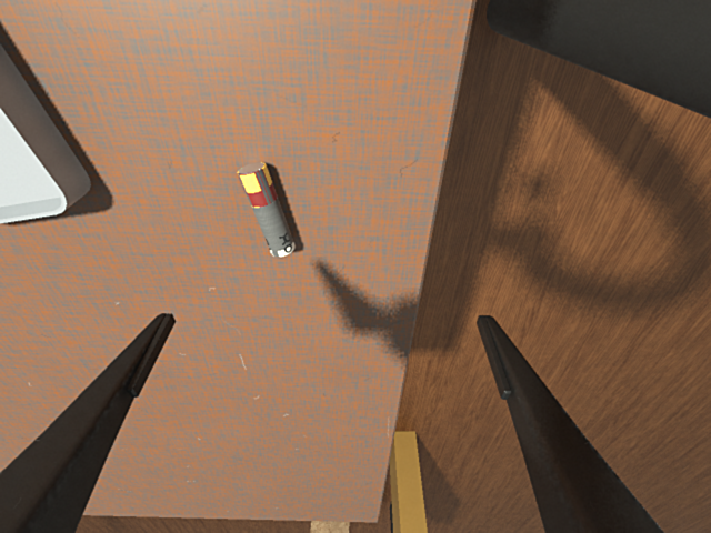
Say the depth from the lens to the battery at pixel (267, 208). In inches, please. 7.2 inches
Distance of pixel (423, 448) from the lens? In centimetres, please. 198.4 centimetres
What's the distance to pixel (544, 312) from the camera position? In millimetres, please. 1325 millimetres
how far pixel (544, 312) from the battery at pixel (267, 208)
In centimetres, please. 137.2 centimetres
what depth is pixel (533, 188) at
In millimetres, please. 1020 millimetres
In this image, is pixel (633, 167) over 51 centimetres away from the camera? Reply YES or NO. YES
